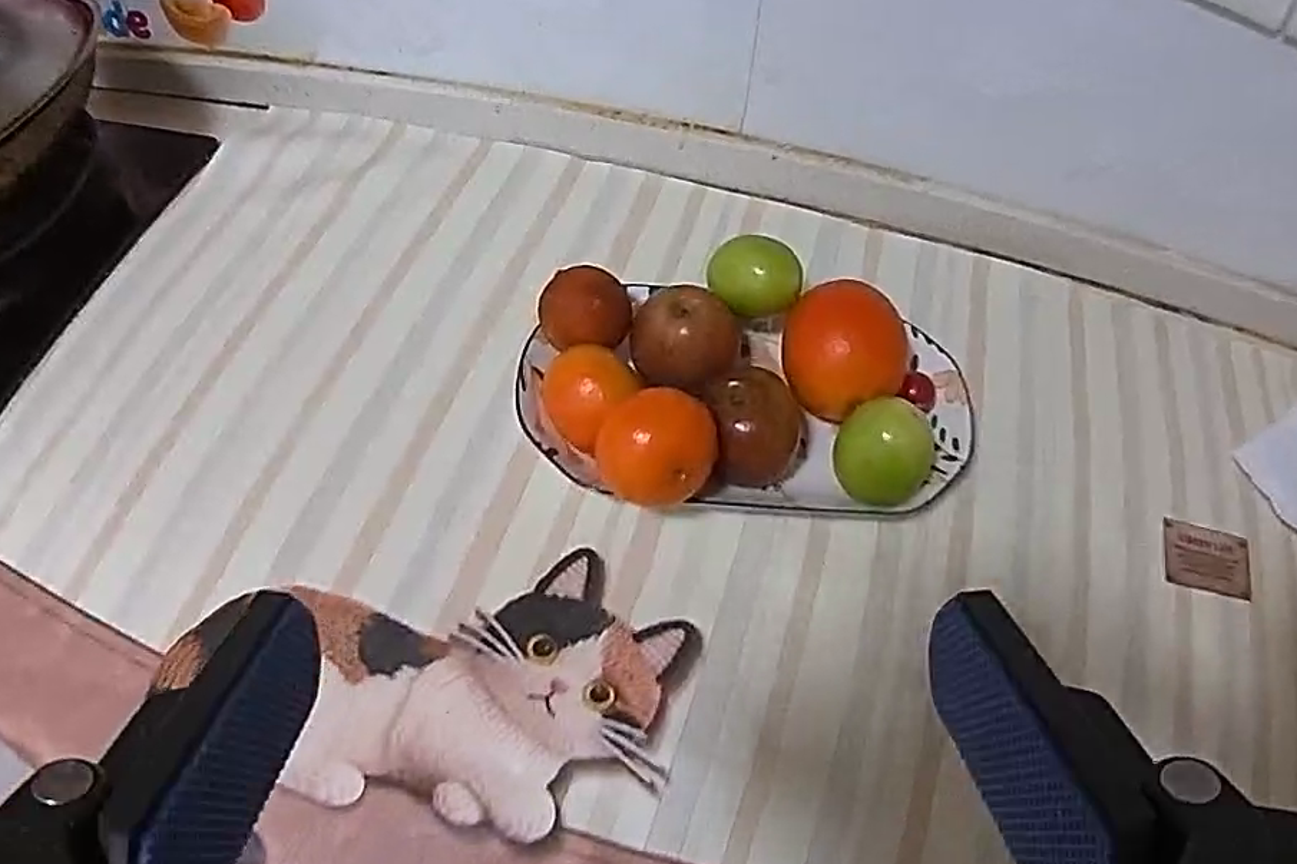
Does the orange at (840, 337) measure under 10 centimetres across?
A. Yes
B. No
A. Yes
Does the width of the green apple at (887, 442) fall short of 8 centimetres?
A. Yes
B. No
A. Yes
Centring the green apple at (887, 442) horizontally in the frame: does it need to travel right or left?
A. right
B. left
B. left
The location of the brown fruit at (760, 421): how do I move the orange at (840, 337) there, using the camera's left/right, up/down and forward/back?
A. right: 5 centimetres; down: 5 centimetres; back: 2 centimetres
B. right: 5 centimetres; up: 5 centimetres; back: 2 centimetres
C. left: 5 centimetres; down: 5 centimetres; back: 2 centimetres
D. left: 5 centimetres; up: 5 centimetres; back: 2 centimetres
C. left: 5 centimetres; down: 5 centimetres; back: 2 centimetres
